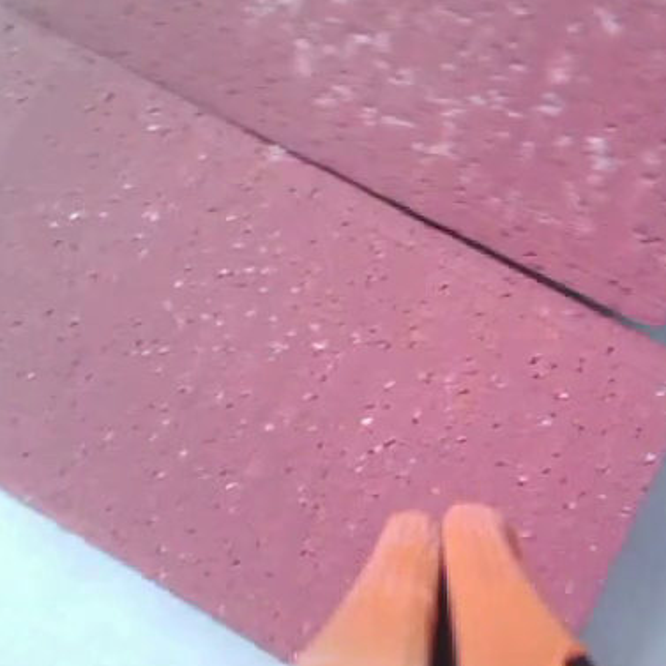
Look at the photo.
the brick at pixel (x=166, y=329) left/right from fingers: left 7.2 cm
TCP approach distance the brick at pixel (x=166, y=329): 11.6 cm
